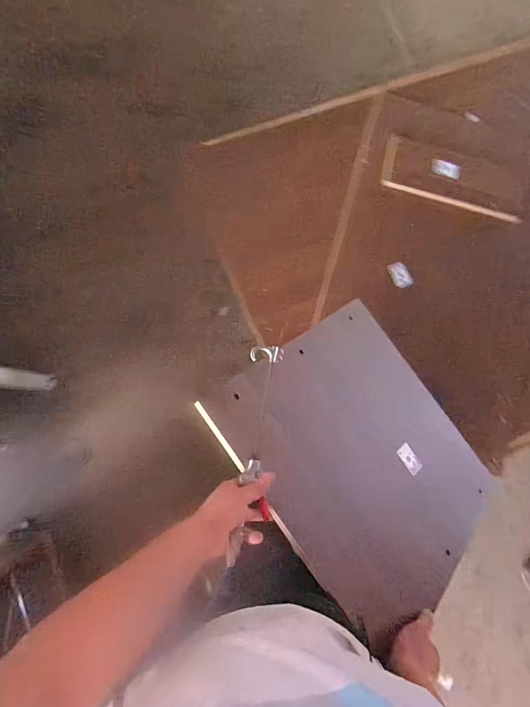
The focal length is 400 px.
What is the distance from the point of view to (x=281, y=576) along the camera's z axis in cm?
61.8

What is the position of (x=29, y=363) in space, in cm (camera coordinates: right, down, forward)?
(-83.6, 3.6, 140.2)

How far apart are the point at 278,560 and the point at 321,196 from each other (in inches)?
37.15

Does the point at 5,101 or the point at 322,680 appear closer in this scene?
the point at 322,680

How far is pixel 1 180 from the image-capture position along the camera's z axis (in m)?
1.512

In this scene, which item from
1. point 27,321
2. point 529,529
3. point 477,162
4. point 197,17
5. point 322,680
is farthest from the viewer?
point 197,17

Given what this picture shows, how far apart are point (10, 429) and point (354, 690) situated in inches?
59.40

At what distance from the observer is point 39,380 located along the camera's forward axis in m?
1.432

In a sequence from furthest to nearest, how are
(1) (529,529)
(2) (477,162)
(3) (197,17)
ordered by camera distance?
(3) (197,17) > (1) (529,529) > (2) (477,162)

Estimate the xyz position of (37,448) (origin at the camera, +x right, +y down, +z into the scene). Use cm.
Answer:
(-84.0, 35.1, 146.5)

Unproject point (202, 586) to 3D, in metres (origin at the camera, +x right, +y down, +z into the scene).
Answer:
(-0.085, 0.314, 0.535)

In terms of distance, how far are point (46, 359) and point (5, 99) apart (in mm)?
998

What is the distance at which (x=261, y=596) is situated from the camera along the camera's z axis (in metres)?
0.597

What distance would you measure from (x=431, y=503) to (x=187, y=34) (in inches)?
85.52

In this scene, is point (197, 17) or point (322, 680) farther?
point (197, 17)

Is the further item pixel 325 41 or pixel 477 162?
pixel 325 41

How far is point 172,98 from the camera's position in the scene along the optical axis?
1.903 m

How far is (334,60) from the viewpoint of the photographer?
188.3 centimetres

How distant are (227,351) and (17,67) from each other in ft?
4.350

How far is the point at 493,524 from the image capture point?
158.6cm

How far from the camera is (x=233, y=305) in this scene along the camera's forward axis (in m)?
1.345

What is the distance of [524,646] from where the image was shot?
4.814 feet

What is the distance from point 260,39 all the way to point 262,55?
0.073m
